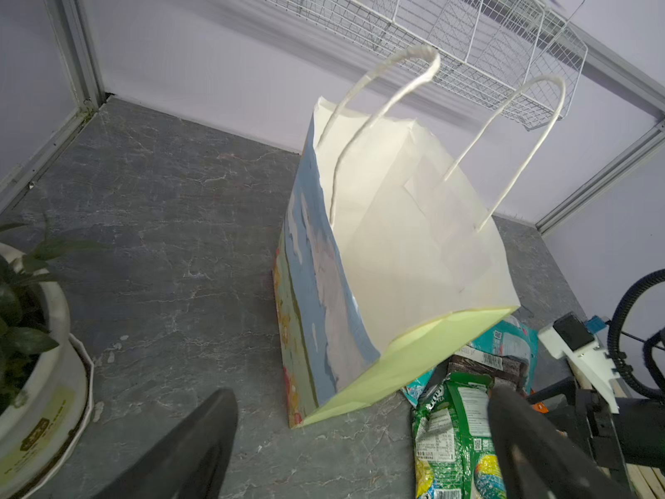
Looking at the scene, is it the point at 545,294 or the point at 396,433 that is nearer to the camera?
the point at 396,433

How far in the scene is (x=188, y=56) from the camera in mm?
524

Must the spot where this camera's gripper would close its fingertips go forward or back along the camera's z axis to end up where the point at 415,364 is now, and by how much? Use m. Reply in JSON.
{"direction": "forward", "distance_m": 0.128}

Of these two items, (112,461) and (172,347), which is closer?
(112,461)

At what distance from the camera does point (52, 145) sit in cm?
47.4

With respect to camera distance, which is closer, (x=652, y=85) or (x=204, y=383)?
(x=204, y=383)

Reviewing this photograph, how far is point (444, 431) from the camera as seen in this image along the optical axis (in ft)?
1.154

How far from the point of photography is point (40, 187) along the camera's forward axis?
16.15 inches

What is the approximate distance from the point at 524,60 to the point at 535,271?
47.1 centimetres

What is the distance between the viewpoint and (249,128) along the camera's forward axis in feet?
2.028

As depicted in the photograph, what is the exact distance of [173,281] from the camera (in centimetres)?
39.3

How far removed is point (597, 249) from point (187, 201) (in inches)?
39.95

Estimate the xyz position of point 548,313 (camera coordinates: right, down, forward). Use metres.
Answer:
(0.508, 0.141, 0.615)

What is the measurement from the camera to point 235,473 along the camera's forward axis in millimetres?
303

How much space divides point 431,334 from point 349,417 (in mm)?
255

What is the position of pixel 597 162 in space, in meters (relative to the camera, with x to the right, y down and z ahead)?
(0.724, -0.223, 0.698)

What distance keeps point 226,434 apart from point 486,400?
1.355ft

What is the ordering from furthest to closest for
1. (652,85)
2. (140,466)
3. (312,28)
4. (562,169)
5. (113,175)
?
(562,169) > (652,85) > (312,28) > (113,175) > (140,466)

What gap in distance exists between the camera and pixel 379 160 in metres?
0.316

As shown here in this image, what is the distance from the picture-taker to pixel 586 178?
29.15 inches

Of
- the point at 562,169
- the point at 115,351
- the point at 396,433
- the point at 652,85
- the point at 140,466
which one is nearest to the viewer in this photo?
the point at 140,466

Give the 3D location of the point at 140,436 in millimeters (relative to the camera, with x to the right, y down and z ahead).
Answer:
(-187, 173, 299)

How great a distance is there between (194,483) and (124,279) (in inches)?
14.34

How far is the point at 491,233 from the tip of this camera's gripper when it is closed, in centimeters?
19.2

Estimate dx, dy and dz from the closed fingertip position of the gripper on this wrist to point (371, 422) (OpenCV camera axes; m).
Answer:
(0.046, 0.164, 0.275)

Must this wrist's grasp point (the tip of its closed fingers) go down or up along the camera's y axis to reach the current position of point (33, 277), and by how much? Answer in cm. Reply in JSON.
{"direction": "up", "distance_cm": 3.2}

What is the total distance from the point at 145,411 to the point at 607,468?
0.457 metres
